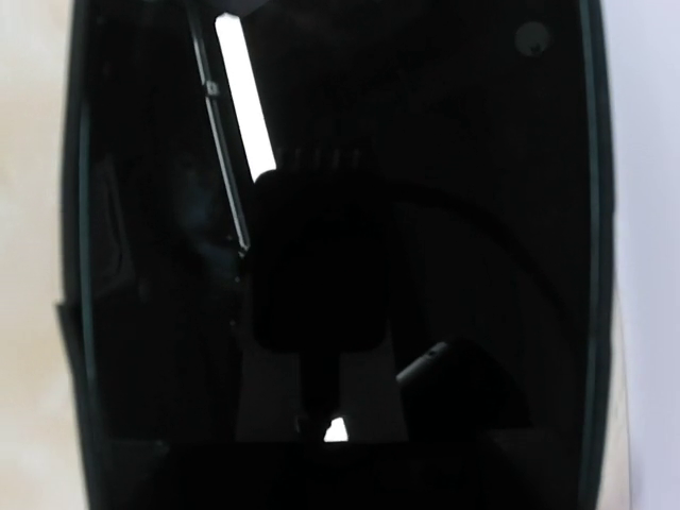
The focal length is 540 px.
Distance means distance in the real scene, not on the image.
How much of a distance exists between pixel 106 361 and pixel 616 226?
36.0 cm

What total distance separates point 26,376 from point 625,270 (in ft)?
1.31

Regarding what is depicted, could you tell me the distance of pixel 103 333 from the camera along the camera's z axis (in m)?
0.16

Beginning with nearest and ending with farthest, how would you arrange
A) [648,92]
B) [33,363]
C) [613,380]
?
[33,363] < [648,92] < [613,380]

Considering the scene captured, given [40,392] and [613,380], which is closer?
[40,392]

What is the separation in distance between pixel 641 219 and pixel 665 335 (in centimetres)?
9.6

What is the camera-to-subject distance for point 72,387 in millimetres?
142

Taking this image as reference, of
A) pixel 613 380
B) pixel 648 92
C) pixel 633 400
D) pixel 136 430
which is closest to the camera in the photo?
pixel 136 430

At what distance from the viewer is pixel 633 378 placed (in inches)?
15.88

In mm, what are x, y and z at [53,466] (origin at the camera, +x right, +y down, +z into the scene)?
(-79, 60, 137)

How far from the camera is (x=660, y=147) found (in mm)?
347

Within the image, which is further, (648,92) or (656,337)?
(656,337)

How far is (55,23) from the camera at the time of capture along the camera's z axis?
0.14 m

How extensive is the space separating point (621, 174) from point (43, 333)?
385 mm

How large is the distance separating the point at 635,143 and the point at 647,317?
13.8 centimetres

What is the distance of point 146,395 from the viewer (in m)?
0.16

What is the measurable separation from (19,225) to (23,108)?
32 mm

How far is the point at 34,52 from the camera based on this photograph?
132mm

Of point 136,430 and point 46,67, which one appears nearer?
point 46,67

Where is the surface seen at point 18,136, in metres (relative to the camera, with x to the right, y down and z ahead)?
(-0.085, -0.032, 0.131)

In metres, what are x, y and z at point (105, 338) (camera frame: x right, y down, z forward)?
(-0.070, 0.025, 0.158)

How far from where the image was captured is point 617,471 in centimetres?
38.0

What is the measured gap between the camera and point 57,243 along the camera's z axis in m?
0.14
